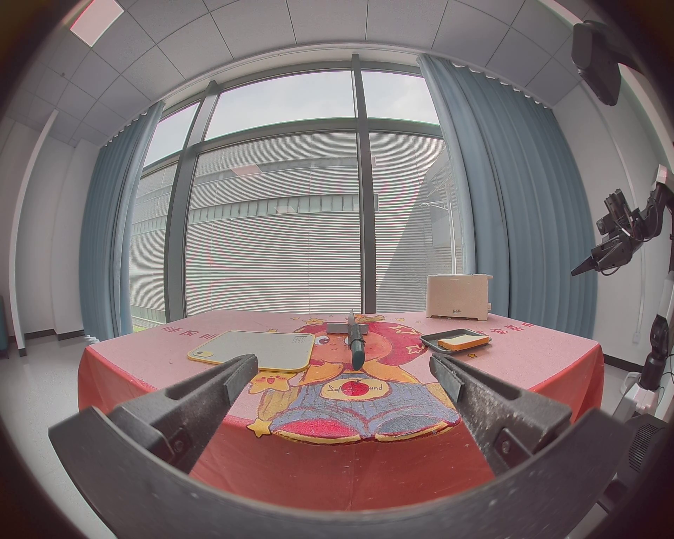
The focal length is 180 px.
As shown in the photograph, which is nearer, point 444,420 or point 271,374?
point 444,420

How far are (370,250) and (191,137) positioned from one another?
5.869 ft

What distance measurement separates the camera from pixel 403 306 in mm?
1084

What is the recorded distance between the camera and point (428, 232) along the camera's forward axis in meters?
1.088

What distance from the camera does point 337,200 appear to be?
1128mm

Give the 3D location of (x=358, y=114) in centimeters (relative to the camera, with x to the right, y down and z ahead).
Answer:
(14.6, -108.5, 103.3)

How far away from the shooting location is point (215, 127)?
121.0cm

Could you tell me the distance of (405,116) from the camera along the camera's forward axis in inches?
42.79

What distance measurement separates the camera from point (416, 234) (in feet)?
3.583

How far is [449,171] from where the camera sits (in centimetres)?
107.3

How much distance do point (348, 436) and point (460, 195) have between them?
1.192 metres

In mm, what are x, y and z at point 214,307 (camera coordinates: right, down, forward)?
(-901, 280, 1174)

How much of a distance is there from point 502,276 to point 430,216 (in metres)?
0.569

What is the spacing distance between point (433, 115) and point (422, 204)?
2.703ft

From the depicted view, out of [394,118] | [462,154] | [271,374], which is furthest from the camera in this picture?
[394,118]

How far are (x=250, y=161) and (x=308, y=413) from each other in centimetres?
153.4

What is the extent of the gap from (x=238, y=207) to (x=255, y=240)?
0.296 metres

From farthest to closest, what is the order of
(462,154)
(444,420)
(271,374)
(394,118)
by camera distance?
(394,118), (462,154), (271,374), (444,420)

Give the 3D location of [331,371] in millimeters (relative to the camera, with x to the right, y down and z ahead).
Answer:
(-9, 178, 292)

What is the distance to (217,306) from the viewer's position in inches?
46.19

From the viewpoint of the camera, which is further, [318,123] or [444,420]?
[318,123]

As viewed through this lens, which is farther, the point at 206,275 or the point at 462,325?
the point at 206,275

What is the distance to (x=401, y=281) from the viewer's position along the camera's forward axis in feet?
3.569
